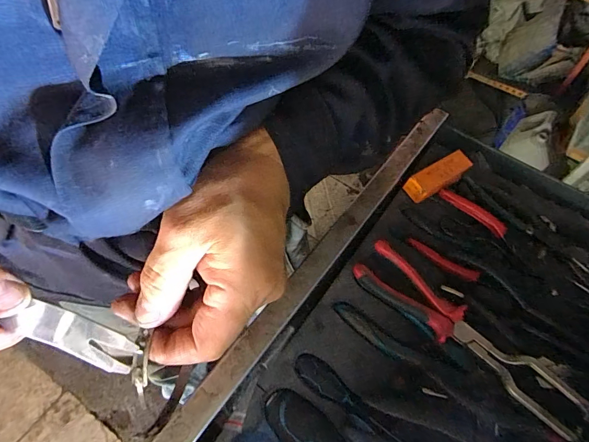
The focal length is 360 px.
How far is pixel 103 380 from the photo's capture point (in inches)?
47.21

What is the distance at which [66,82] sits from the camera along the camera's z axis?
177 millimetres

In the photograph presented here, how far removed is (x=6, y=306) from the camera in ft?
0.666

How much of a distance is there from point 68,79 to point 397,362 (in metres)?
0.312

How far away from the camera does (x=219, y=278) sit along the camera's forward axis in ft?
0.653

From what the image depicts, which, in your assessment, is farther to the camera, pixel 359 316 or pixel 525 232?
pixel 525 232

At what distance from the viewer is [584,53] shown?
161.9 cm

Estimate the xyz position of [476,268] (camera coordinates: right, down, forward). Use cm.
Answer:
(18.8, 4.9, 36.5)

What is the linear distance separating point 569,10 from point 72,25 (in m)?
2.489

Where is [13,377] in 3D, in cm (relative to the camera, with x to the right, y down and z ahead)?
(-87.4, 49.0, 118.7)

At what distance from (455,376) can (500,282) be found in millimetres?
107

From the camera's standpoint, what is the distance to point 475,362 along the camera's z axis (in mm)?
306

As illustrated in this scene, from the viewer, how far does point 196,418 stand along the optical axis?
0.270 metres

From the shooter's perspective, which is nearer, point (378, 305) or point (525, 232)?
point (378, 305)

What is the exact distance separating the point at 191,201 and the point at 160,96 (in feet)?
0.189

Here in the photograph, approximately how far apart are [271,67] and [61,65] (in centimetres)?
9.6

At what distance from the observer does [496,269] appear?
1.196ft

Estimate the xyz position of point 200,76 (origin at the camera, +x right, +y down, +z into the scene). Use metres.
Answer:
(-0.047, -0.074, 0.187)

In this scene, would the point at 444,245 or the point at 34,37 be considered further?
the point at 444,245

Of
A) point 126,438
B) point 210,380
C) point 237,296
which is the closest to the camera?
point 237,296

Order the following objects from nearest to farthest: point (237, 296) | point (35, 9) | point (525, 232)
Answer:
point (35, 9)
point (237, 296)
point (525, 232)

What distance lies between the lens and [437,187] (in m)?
0.408

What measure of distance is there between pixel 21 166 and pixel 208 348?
0.415 ft
